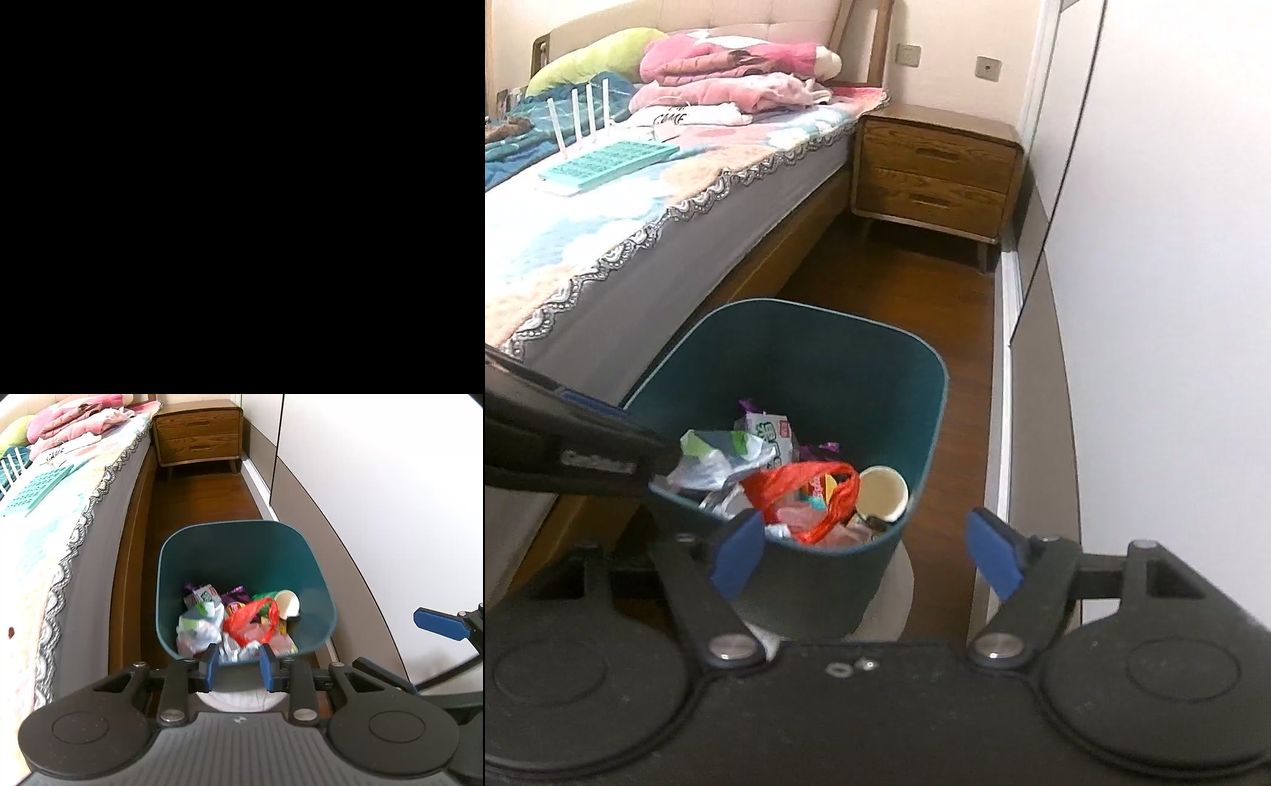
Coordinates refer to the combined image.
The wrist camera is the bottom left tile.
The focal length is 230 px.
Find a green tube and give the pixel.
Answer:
[265,595]

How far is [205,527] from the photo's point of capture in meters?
0.338

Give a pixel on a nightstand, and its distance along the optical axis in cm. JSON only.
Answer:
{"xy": [199, 433], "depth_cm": 96.2}

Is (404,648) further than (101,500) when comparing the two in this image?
No

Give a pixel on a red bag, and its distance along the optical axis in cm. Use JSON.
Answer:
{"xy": [250, 619], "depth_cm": 35.0}

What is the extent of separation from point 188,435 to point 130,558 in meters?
0.855

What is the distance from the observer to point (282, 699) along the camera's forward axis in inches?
18.30

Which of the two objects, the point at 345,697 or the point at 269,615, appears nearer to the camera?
the point at 345,697

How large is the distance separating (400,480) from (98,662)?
0.593 metres

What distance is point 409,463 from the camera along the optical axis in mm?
224

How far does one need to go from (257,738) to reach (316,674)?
1.90 inches

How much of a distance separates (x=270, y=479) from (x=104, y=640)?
33.14 inches

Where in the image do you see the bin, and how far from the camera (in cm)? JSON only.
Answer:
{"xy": [319, 574], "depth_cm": 29.3}

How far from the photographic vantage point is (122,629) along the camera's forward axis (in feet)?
1.401

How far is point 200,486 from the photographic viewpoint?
1.142m

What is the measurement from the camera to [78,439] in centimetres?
53.1

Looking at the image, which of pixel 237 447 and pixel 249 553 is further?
pixel 237 447

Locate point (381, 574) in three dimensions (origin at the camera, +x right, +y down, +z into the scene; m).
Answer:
(0.266, -0.036, 0.361)

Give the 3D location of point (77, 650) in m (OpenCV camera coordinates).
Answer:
(-0.243, 0.085, 0.270)

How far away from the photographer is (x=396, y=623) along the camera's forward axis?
0.331 metres

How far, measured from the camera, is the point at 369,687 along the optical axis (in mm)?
75

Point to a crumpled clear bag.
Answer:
[196, 629]
